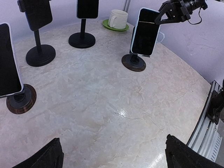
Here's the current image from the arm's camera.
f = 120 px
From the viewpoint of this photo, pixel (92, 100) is 315 millimetres away.
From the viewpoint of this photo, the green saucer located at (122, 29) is 600 millimetres away.
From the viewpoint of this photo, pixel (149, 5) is 641 millimetres away.
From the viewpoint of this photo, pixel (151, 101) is 349 millimetres away.
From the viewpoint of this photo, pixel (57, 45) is 439 millimetres away.
